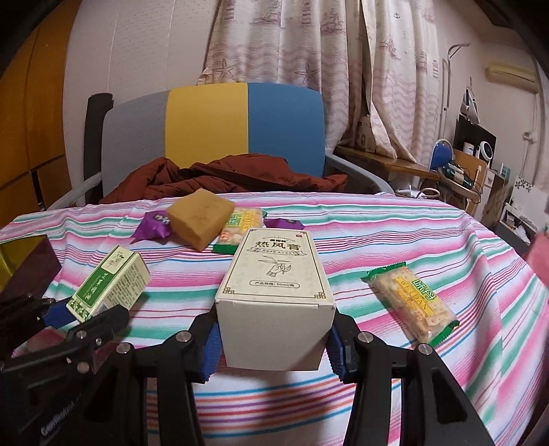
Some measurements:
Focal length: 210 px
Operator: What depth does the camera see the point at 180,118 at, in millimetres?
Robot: 749 mm.
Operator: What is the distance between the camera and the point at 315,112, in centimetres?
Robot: 86.9 cm.
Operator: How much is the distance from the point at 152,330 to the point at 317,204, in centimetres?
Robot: 32.7 cm.
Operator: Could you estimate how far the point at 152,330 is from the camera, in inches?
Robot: 5.5 in.
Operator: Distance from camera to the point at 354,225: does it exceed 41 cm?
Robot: No.
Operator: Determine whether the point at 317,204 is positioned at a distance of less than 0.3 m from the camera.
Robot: No.
